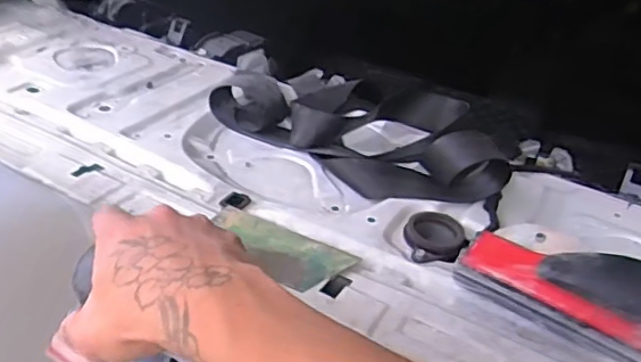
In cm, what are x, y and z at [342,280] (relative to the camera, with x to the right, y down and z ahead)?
(2.0, 8.8, 56.3)

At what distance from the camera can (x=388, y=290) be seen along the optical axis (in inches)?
21.88

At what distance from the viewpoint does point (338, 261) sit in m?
0.58

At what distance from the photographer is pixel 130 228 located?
363 millimetres

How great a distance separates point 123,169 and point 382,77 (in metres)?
1.28

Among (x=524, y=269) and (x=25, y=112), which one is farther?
(x=25, y=112)

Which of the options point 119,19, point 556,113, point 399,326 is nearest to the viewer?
point 399,326

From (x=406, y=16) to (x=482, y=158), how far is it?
1.46m

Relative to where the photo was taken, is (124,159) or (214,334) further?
(124,159)

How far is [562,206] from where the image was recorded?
68.9cm

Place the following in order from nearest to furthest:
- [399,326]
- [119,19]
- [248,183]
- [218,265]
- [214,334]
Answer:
[214,334] < [218,265] < [399,326] < [248,183] < [119,19]

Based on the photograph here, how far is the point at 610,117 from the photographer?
1.78 metres

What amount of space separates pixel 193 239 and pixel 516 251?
1.062 ft

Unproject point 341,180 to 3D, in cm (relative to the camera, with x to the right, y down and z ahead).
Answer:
(2.3, -0.1, 70.7)

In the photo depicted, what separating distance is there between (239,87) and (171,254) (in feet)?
1.69

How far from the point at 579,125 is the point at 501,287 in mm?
1483

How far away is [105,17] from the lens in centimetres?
107.2

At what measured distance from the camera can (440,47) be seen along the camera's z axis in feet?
6.67

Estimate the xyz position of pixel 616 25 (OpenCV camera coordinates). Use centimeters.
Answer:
(82.7, -43.3, 178.4)

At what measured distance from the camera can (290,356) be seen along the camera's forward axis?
26.6 cm

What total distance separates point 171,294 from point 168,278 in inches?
0.47

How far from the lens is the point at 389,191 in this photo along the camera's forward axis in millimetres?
680
